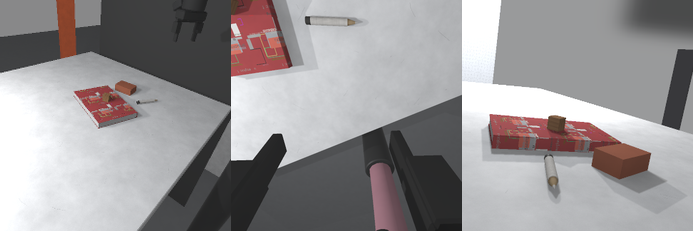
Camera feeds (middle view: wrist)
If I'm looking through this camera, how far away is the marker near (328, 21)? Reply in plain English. Roughly 28.8 centimetres.
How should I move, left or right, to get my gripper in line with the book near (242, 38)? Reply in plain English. That's left.
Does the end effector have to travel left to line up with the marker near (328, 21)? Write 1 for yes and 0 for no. 1
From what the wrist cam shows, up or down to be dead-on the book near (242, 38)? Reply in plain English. The gripper should go up.
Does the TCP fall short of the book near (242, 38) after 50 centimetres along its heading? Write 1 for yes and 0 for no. 0
